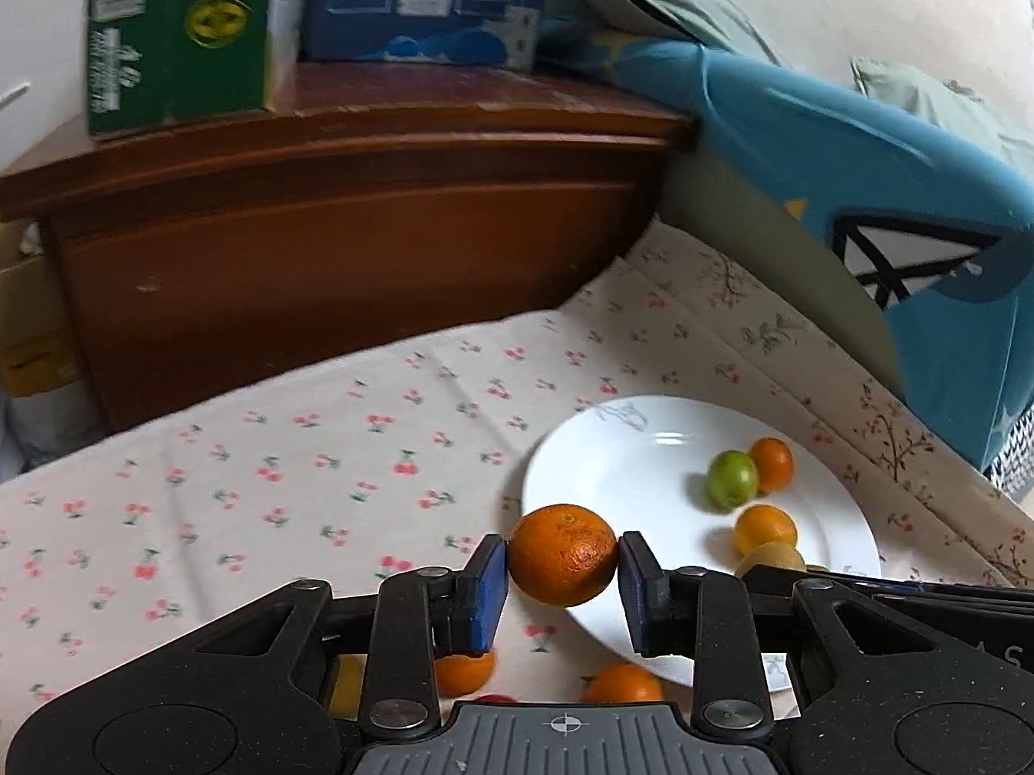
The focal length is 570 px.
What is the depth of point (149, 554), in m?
0.224
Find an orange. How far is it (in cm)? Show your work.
Location: (559, 552)
Edges: (562, 504), (562, 606)
Apparent size = 606 - 504 = 102 px
True size ≈ 2.7 cm
Depth = focal length * true size / apparent size = 570 * 2.7 / 102 = 15.1 cm
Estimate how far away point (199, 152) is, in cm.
24.5
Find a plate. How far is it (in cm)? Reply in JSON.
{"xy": [627, 459], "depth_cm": 33.7}
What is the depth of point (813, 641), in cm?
7.9
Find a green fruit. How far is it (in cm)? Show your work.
Location: (734, 473)
Edges: (732, 450), (732, 508)
Apparent size = 508 - 450 = 58 px
True size ≈ 3.3 cm
Depth = focal length * true size / apparent size = 570 * 3.3 / 58 = 32.4 cm
